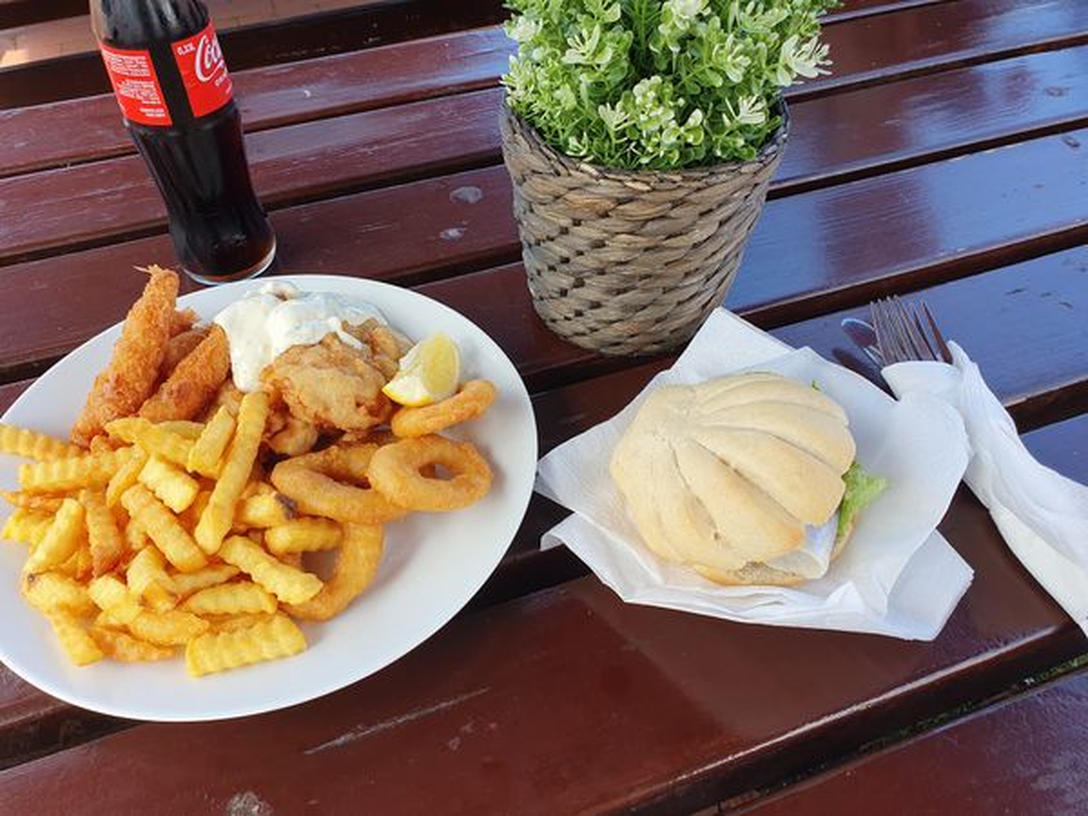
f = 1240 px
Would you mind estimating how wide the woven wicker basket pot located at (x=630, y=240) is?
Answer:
~4.2 in
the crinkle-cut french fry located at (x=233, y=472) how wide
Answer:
~0.4 in
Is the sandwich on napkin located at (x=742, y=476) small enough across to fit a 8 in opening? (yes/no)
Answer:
yes
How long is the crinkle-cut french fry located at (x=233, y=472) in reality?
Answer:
~2.9 in
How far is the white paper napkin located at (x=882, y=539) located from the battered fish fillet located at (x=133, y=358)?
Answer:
~13.9 in
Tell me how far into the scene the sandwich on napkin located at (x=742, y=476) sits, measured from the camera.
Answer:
~20.6 in
